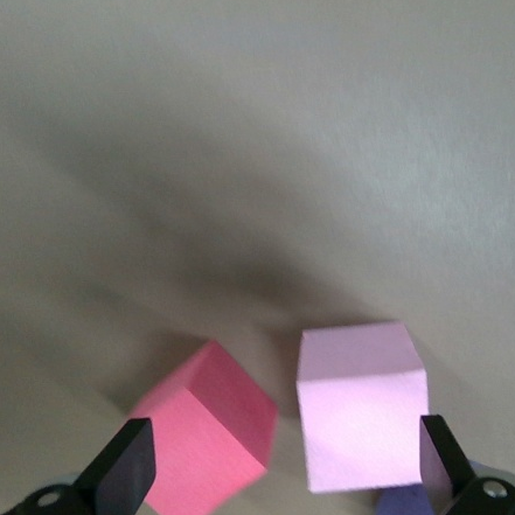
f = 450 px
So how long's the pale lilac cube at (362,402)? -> about 3.3 inches
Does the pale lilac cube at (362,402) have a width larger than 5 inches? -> no
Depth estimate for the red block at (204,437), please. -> about 8.7 inches
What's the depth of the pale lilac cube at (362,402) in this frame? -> about 8.3 inches
